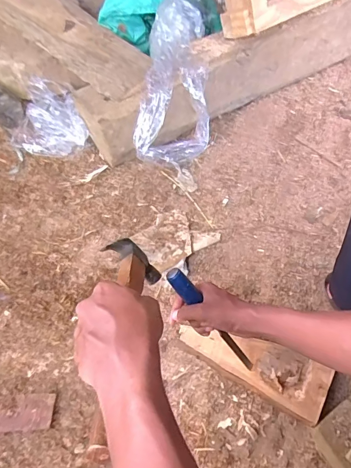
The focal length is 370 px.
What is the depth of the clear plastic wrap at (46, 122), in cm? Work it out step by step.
Opposite edges: (57, 84), (33, 155)
Actual size: about 18.2 cm
Size in pixels = sqrt((57 - 33)^2 + (155 - 84)^2) = 75 px
Distance = focal length * actual size / size in pixels = 370 * 18.2 / 75 = 89.8 cm
